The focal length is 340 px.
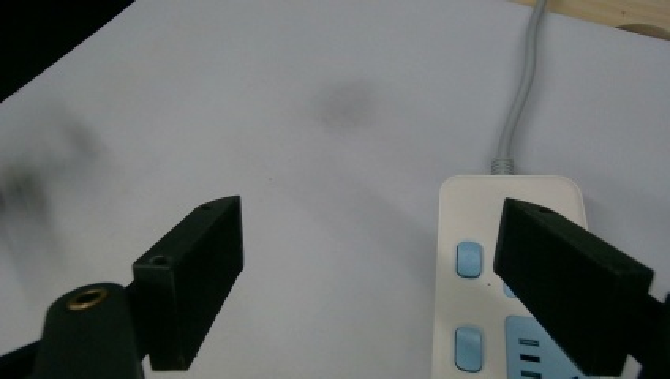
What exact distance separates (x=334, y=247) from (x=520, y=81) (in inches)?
7.03

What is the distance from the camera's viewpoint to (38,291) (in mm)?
286

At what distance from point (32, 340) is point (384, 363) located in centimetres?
27.3

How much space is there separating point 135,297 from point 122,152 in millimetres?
328

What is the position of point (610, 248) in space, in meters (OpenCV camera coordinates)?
(0.056, 0.012, 0.069)

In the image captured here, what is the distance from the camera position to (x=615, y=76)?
22.6 centimetres

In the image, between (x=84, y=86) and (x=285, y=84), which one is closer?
(x=285, y=84)

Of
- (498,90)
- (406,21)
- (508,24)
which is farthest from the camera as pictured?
(406,21)

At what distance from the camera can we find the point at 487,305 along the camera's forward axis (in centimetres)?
16.0

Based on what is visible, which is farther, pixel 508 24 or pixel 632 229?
pixel 508 24

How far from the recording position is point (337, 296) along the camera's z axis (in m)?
0.212

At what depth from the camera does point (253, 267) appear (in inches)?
9.36

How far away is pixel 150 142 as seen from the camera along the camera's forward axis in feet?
1.092

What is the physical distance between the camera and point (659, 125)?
0.203 meters

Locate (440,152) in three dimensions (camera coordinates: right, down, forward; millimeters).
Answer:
(73, -25, 238)

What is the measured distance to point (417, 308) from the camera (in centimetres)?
19.5

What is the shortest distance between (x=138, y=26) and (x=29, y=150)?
204mm

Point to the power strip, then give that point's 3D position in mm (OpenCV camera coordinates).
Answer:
(474, 229), at (73, 21, 179)
